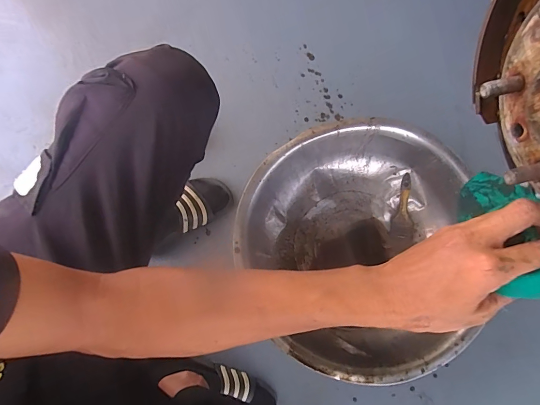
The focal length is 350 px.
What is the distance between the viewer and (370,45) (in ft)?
6.474

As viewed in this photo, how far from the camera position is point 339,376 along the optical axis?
1.956 feet

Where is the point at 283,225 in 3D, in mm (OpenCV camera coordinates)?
(34, 53, 807)

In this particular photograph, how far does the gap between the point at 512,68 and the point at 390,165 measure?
55.5 cm

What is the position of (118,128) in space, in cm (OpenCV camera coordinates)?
(-14.9, -7.3, 35.9)

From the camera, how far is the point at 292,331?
0.293 meters

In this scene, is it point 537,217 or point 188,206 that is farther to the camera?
point 188,206

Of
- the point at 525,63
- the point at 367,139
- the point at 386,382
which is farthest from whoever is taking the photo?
the point at 367,139

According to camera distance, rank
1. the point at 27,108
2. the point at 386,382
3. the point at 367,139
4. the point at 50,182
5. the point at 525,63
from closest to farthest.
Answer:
1. the point at 525,63
2. the point at 50,182
3. the point at 386,382
4. the point at 367,139
5. the point at 27,108

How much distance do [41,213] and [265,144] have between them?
0.583 metres

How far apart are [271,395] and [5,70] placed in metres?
1.031

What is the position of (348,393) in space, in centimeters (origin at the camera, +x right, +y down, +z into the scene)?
(16.7, 40.2, 71.3)

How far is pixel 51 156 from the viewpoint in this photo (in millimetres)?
366

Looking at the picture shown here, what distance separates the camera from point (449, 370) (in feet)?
2.433

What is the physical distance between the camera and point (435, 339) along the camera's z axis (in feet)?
2.056

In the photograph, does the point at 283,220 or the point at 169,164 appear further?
the point at 283,220

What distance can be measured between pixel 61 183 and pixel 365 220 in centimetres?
64.3

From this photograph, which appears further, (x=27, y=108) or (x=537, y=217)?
(x=27, y=108)

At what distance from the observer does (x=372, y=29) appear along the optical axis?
6.558 feet

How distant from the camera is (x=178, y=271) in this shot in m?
0.320

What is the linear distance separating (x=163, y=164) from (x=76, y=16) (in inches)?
44.96

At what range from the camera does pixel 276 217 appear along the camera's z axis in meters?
0.794

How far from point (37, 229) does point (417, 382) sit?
0.740 meters
